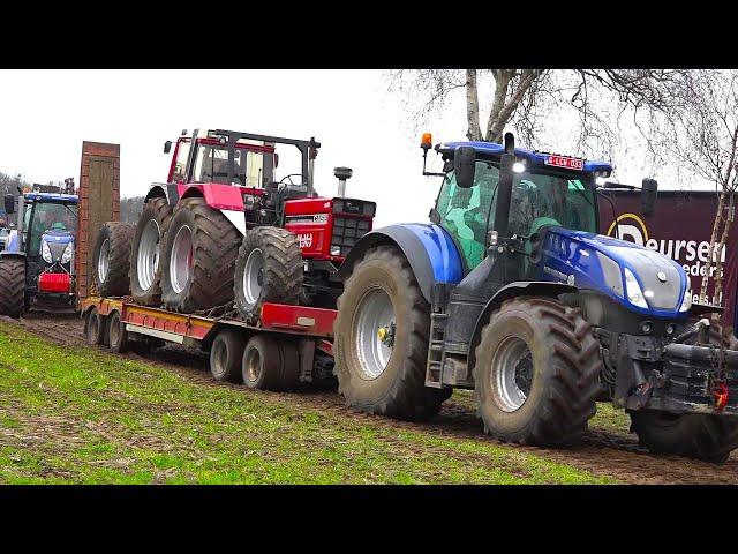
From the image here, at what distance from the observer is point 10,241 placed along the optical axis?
73.4ft

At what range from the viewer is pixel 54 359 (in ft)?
44.0

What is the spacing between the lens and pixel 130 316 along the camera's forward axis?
52.4 feet

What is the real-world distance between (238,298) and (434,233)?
3.43 meters

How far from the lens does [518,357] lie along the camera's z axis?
368 inches

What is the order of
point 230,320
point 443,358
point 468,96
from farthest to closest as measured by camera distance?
point 468,96
point 230,320
point 443,358

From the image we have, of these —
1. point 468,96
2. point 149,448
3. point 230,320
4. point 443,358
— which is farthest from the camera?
point 468,96

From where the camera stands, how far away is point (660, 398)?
8758 mm

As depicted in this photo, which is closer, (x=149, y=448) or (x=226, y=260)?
(x=149, y=448)

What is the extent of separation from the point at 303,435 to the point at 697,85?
12.6 metres

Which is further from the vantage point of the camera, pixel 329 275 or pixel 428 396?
pixel 329 275

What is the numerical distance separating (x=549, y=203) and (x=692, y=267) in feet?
27.0

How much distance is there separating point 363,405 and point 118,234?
7.68 meters

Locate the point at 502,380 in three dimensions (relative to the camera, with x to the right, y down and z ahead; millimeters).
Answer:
(1116, 865, 9438)

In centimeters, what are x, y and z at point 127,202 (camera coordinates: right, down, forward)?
(-770, -237, 3591)

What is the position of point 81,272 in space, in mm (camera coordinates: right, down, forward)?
(-4763, -67, 18641)

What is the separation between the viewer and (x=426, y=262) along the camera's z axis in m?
10.3

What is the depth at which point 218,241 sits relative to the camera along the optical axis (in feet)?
45.8

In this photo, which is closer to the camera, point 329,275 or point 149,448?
point 149,448

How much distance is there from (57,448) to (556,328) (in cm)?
385

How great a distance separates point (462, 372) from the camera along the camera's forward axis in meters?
9.84

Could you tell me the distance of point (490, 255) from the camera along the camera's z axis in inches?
396

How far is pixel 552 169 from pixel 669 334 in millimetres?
2034
